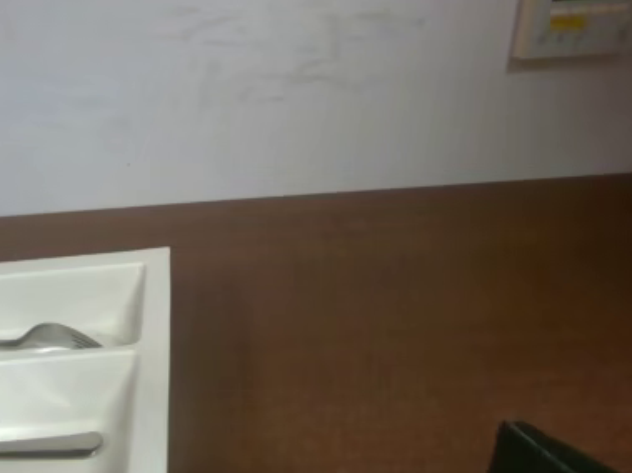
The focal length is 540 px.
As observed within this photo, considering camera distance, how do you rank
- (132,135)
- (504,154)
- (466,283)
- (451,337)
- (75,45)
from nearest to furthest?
(451,337) < (466,283) < (75,45) < (132,135) < (504,154)

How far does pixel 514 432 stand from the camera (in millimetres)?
93

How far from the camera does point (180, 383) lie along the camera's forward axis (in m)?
0.349

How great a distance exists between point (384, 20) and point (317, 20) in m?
0.067

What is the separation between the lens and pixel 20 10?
49.2 centimetres

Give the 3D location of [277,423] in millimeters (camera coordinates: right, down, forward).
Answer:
(-24, 113, 325)

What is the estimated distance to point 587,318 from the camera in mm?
437

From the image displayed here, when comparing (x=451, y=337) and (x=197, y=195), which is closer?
(x=451, y=337)

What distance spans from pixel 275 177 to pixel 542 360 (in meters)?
0.337

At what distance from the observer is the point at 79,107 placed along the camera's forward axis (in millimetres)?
543

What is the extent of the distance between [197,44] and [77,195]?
0.217 metres

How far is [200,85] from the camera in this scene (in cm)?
55.8

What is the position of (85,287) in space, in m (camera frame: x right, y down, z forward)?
(-0.173, 0.038, 0.385)

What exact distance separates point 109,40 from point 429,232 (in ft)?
1.219

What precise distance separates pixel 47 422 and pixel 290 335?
0.177 m

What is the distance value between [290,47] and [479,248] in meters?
0.270

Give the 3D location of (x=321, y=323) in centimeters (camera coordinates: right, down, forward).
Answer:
(0.2, 6.7, 41.6)

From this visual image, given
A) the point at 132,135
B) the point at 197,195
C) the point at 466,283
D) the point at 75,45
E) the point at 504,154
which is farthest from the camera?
the point at 504,154

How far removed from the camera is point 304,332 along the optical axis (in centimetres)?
40.6

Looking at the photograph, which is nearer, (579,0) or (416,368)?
(416,368)

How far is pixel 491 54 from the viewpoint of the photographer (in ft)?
1.970

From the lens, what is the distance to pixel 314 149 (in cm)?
61.1

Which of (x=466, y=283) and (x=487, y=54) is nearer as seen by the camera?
(x=466, y=283)
